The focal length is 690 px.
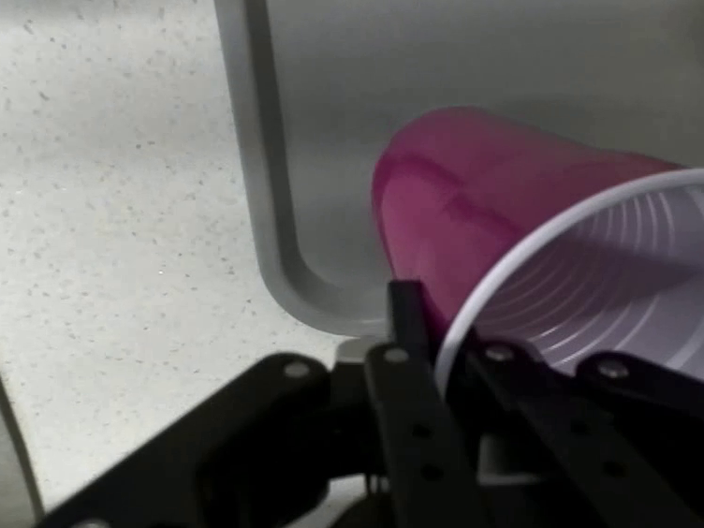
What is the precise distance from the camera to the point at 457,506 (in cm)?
8.5

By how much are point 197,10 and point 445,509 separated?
24.5 centimetres

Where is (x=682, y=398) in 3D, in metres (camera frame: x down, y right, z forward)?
(0.022, 0.054, 0.119)

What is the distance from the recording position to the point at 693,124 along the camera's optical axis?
0.341 meters

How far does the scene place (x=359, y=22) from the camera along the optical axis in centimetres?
28.8

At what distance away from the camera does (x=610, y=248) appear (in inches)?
8.17

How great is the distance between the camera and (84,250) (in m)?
0.329

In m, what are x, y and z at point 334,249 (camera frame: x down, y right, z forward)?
(-0.007, -0.009, 0.350)

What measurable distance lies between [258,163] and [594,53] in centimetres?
15.6

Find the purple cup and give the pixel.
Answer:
[519,176]

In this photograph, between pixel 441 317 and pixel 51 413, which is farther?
pixel 51 413

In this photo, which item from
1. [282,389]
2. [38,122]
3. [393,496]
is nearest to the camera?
[393,496]

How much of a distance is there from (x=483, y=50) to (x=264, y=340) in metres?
0.185

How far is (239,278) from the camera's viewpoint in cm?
35.2

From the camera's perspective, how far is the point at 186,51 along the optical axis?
0.284 m

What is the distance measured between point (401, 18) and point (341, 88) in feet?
0.125

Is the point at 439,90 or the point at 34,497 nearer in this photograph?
the point at 439,90

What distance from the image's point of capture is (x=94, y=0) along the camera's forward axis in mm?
267
